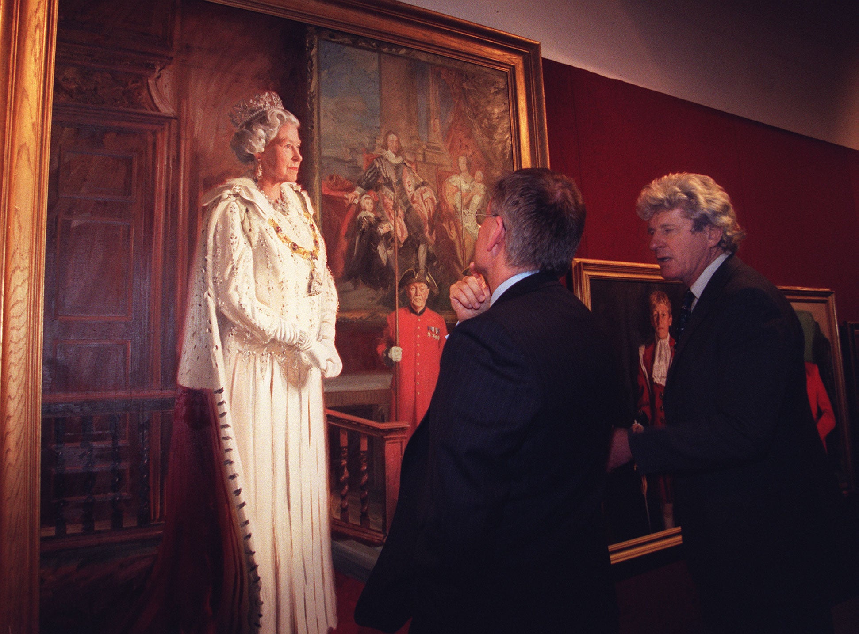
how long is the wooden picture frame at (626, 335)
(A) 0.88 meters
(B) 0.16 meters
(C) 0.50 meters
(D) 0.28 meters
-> (A)
